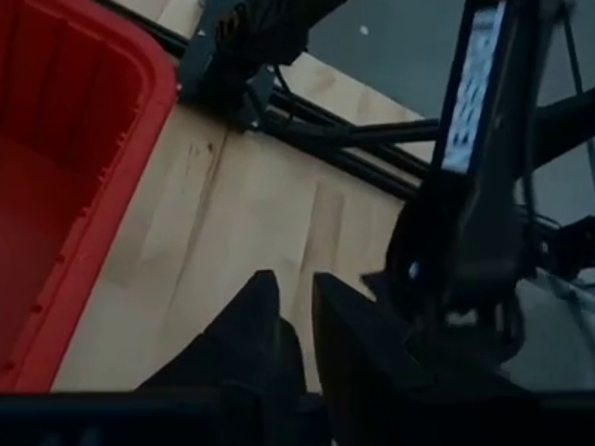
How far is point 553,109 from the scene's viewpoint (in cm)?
58.4

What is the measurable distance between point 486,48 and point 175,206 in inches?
14.62

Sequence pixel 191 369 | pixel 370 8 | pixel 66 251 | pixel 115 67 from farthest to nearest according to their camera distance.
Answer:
pixel 370 8 > pixel 115 67 > pixel 66 251 > pixel 191 369

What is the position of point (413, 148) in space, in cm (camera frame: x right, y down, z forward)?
(18.2, -11.8, 78.4)

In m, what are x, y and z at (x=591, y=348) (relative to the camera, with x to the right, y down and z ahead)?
(1.336, 0.573, 2.340)

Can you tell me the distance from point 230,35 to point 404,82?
86.68 inches

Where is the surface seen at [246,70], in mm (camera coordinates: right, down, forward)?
(-63, -186, 583)

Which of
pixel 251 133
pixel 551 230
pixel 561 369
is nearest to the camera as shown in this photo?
pixel 251 133

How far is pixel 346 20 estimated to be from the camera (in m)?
2.548

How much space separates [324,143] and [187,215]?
22.7 cm

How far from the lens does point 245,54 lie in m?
0.529

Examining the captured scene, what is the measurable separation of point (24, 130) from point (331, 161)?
40.4 centimetres

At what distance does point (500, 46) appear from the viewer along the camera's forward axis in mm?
285

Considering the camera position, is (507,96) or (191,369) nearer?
(191,369)

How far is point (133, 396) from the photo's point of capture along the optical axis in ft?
0.113

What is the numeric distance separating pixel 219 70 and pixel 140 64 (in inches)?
9.27

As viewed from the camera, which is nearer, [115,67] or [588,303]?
[115,67]

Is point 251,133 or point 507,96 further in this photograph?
point 251,133

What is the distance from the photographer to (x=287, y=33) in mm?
486

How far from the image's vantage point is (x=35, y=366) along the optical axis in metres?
0.239

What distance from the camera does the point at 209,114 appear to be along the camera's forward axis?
630 millimetres

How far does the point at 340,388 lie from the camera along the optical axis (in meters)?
0.086

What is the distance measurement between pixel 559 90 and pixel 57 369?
146.90 inches
